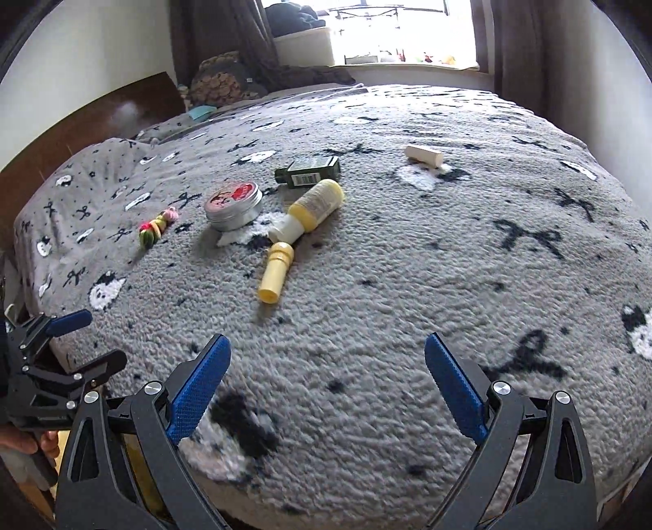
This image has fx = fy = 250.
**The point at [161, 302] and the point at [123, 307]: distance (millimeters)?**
roughly 66 mm

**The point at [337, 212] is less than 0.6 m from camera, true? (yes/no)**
Yes.

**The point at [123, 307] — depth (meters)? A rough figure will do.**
I'd estimate 0.21 m.

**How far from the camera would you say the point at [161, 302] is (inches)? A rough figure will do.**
The camera is 8 in from the point at [161, 302].

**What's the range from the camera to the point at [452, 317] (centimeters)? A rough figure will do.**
It's 14 cm away.

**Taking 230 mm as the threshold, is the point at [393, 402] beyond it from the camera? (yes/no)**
No.

